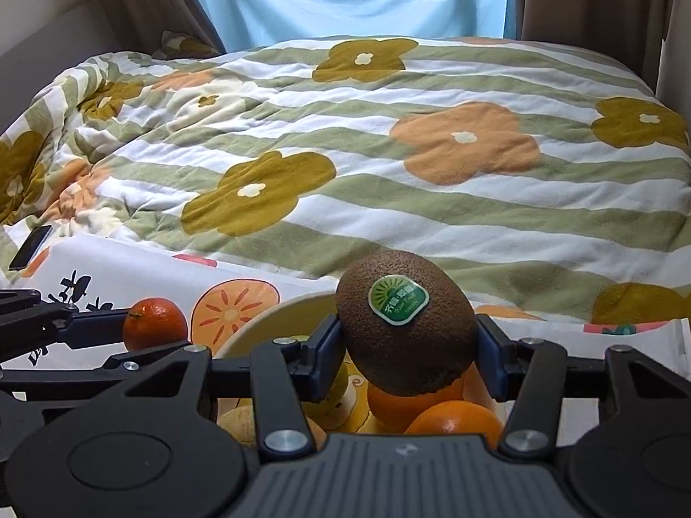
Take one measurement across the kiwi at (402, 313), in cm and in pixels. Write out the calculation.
True size ≈ 5.0 cm
Edge pixels: (376, 254), (436, 390)
Size in pixels = sqrt((436 - 376)^2 + (390 - 254)^2) = 149 px
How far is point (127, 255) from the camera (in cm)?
38.9
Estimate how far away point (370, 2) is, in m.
1.35
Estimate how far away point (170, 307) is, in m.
0.18
